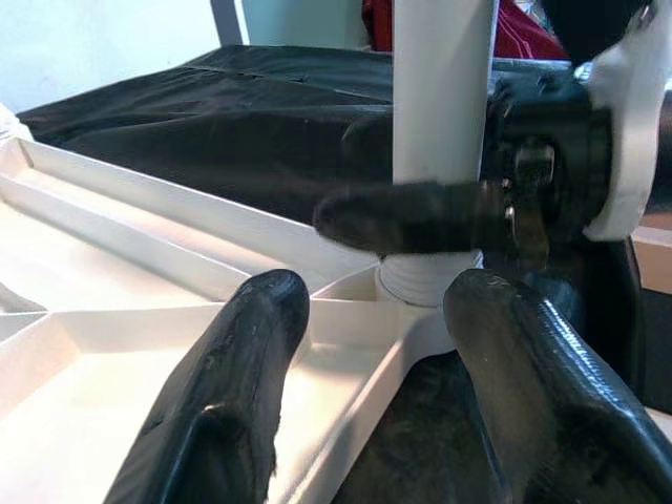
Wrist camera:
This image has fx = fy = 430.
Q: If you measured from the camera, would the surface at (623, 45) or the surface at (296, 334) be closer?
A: Should be the surface at (296, 334).
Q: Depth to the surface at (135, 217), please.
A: The depth is 32.6 cm.
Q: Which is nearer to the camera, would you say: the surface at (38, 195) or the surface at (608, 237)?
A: The surface at (608, 237) is nearer the lens.
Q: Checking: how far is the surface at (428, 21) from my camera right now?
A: Around 13.7 cm.
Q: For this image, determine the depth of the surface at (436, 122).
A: Depth: 15.2 cm.
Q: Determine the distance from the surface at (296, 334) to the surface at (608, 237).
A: Around 10.9 cm, point to point.
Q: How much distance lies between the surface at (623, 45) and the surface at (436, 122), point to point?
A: I'd say 5.7 cm.
